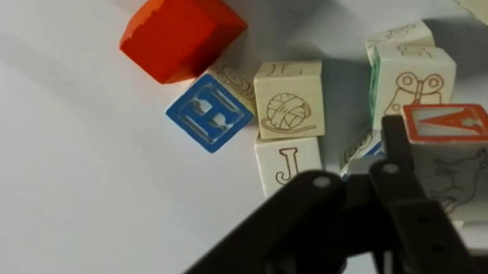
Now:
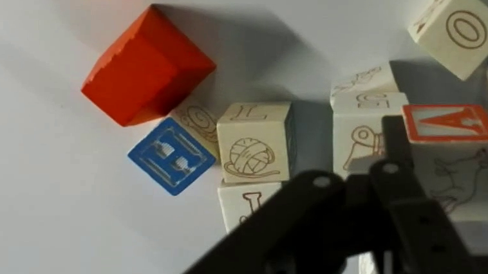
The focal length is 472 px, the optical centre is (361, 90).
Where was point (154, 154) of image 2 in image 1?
[192, 111]
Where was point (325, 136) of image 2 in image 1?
[354, 93]
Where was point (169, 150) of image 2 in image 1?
[207, 106]
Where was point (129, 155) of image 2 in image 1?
[167, 113]
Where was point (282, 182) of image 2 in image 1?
[318, 137]
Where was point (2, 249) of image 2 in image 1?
[35, 214]
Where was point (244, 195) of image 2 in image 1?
[280, 150]
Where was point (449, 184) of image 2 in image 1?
moved
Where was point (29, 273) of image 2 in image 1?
[62, 238]
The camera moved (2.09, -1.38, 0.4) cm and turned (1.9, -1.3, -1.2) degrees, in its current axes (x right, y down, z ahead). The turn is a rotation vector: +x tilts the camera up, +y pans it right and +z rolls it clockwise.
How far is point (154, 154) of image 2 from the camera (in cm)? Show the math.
Match in image 1: (192, 111)
Lens distortion: small
Corrected for the turn = (192, 111) rotated by (-1.9, 1.3, 1.2) degrees = (203, 123)
Disparity in x = 203 - 154 = 49 px
Pixels from centre = 203 - 361 = -158 px
Depth = (focal length * move right - pixels from centre * move ahead) / disparity = (472 * 2.09 - (-158) * 0.4) / 49 = (986.48 - (-63.2)) / 49 = 1049.68 / 49 = 21.4 cm
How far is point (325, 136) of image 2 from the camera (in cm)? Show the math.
Match in image 1: (354, 93)
Lens distortion: small
Corrected for the turn = (354, 93) rotated by (-1.9, 1.3, 1.2) degrees = (364, 109)
Disparity in x = 364 - 325 = 39 px
Pixels from centre = 364 - 361 = 3 px
Depth = (focal length * move right - pixels from centre * move ahead) / disparity = (472 * 2.09 - 3 * 0.4) / 39 = (986.48 - 1.2) / 39 = 985.28 / 39 = 25.3 cm
